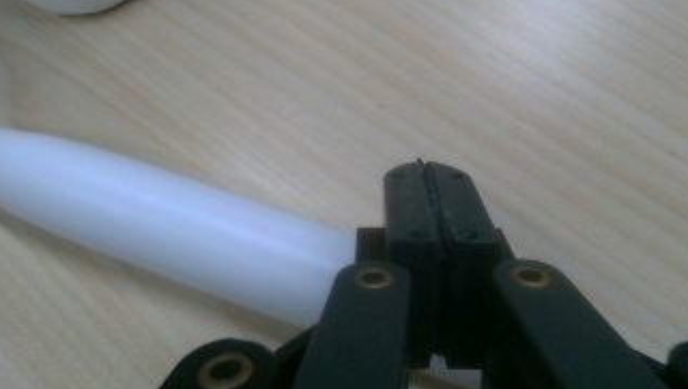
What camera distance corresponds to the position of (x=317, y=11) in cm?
17.3

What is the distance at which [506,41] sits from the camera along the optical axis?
17.1 centimetres

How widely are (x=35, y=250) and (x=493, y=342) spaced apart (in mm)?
124

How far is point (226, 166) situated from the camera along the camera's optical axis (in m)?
0.146

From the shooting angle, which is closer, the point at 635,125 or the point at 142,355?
the point at 142,355

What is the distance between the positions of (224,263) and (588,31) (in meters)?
0.161

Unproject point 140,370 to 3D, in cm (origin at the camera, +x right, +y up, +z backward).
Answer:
(-5.0, -4.4, -12.3)

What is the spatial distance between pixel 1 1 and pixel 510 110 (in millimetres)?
183

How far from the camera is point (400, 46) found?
16.8cm

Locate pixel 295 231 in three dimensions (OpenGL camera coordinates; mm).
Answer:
(-10, -7, -97)

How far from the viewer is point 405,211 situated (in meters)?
0.086

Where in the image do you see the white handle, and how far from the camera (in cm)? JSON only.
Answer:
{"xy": [140, 220], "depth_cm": 12.0}

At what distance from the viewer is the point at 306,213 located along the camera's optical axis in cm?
14.1

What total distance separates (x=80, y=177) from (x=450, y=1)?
0.465 ft

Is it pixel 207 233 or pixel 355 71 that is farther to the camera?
pixel 355 71

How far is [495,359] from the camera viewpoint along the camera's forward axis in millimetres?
72

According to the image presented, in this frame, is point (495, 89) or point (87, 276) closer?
point (87, 276)

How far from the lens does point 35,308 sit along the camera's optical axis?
128 mm
